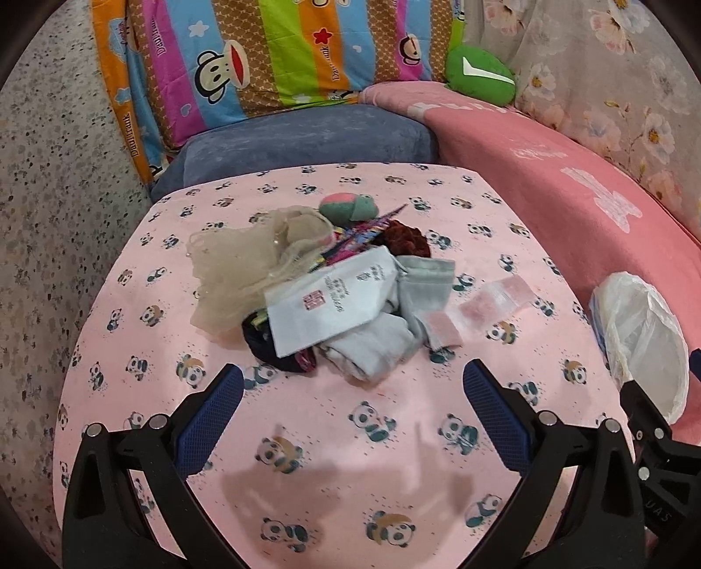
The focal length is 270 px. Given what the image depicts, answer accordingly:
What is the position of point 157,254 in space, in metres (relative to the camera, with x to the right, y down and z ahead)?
(-0.290, -0.045, 0.325)

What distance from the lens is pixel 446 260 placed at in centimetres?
24.9

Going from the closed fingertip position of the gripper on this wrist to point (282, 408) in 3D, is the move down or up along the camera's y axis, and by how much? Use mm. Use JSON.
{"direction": "down", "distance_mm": 65}

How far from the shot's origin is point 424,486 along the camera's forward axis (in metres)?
0.153

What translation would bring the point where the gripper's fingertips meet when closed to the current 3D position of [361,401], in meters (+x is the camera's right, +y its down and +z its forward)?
(0.008, 0.059, 0.070)

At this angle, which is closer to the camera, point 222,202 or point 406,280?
point 406,280

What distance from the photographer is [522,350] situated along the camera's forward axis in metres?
0.223

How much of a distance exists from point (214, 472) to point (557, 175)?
70.8 centimetres

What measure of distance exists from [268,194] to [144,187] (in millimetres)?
530

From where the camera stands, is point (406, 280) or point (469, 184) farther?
point (469, 184)

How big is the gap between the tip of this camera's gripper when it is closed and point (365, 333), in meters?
0.065

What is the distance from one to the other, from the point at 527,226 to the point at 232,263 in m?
0.587

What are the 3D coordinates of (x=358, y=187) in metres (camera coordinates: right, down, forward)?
(0.010, -0.151, 0.405)

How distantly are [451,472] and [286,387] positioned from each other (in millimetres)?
151

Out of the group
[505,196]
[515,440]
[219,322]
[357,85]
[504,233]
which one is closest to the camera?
[515,440]

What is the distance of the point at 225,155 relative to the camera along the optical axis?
54.2cm

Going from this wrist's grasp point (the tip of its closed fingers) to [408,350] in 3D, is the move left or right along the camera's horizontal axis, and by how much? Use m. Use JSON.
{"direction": "right", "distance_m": 0.048}

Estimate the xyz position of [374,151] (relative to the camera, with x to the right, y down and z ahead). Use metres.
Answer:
(0.063, -0.361, 0.669)

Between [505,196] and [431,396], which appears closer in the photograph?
[431,396]

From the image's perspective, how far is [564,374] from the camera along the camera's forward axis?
199mm

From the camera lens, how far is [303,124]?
2.345 feet

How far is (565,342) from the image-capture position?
22.2 centimetres

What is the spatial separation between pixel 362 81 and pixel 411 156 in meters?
0.464

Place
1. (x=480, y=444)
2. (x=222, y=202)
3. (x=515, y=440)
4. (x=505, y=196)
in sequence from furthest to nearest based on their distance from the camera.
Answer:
(x=505, y=196)
(x=222, y=202)
(x=480, y=444)
(x=515, y=440)

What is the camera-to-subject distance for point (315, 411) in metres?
0.196

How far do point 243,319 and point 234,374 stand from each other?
4.65 inches

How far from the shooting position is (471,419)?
0.610 feet
